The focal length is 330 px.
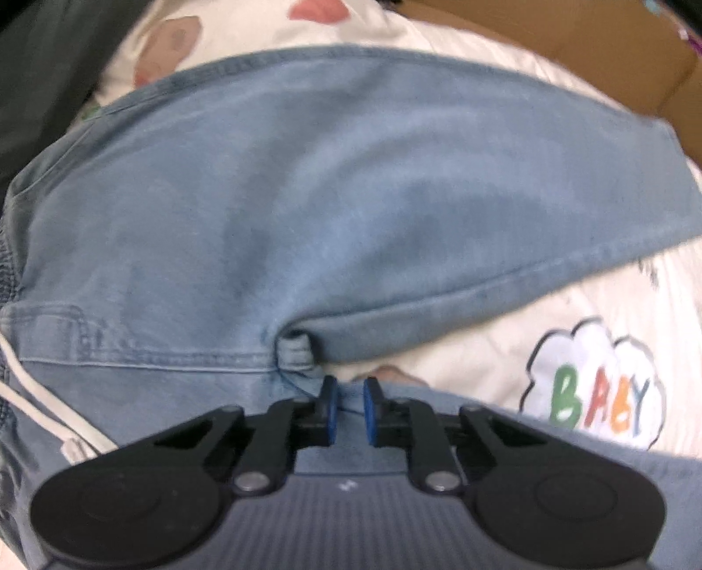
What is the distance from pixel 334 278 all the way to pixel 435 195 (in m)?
0.095

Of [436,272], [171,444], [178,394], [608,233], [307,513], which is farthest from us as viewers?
[608,233]

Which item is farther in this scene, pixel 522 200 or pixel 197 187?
pixel 522 200

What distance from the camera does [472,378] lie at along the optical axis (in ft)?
0.637

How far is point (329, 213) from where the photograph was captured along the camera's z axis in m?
0.201

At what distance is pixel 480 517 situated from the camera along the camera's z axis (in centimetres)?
4.9

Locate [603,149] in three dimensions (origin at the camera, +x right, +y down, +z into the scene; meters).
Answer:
(0.308, -0.204, 0.275)

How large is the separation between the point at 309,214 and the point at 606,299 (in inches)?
9.99

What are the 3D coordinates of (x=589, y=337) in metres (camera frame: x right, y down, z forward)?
(0.187, 0.017, 0.210)

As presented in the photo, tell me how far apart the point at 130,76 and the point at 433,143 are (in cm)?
31.6

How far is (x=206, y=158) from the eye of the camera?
19.4 centimetres

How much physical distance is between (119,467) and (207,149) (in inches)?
8.37

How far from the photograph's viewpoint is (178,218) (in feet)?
0.597

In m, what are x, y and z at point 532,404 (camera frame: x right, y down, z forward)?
(0.122, 0.060, 0.193)

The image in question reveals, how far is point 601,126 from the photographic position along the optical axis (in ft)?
0.948

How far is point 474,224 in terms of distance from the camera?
21.2 centimetres

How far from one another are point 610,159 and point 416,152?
28.2 cm

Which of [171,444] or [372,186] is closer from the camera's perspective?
[171,444]

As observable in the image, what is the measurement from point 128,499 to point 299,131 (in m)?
0.241

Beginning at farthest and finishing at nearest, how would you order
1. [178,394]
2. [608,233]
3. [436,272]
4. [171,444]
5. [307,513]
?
1. [608,233]
2. [436,272]
3. [178,394]
4. [171,444]
5. [307,513]

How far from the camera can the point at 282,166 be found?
0.205 m

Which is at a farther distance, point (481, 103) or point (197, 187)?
point (481, 103)

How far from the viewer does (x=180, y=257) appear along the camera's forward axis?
0.179 metres
